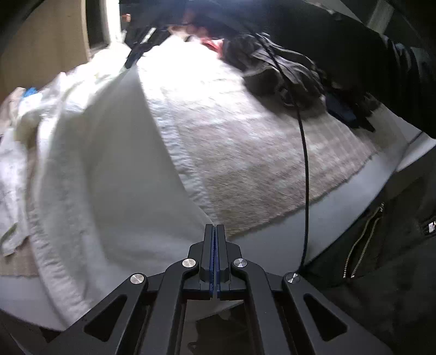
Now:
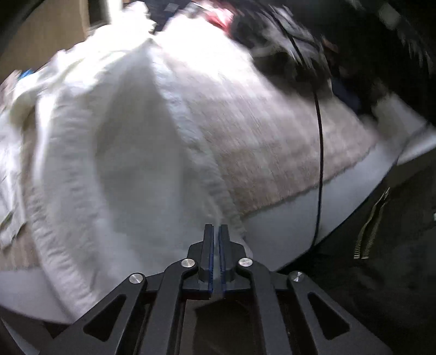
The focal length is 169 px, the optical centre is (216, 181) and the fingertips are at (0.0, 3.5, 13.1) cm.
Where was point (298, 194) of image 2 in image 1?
[287, 214]
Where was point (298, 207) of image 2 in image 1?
[287, 227]
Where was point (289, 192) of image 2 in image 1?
[277, 212]
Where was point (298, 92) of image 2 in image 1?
[290, 111]
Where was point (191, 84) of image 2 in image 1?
[183, 110]
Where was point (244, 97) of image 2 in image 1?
[233, 121]
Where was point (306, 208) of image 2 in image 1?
[296, 228]
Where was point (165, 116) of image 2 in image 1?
[157, 142]
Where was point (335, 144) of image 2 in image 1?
[328, 160]
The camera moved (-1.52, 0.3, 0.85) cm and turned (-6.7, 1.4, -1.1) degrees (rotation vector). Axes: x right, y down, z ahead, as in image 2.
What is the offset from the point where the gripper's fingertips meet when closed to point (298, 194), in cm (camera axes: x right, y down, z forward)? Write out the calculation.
Match in image 1: (287, 214)
Lens distortion: too large to triangulate
Estimated depth ≈ 16.2 cm
Right of the camera ≈ 8.6 cm
Down from the camera ≈ 1.4 cm
From the fingertips = (right, down, depth) - fingertips = (8.6, 1.4, 16.2) - (0.0, 3.5, 13.1) = (8.6, -2.1, 3.1) cm
Is that point where the fingertips would close? no
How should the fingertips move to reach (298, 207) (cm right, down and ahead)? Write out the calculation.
Match in image 1: (287, 227)
Lens distortion: too large to triangulate
Estimated depth ≈ 15.8 cm
Right of the camera ≈ 8.4 cm
Down from the camera ≈ 2.6 cm
From the fingertips = (right, down, depth) - fingertips = (8.4, 2.6, 15.8) - (0.0, 3.5, 13.1) = (8.4, -0.9, 2.7) cm
Is that point where the fingertips would close? no
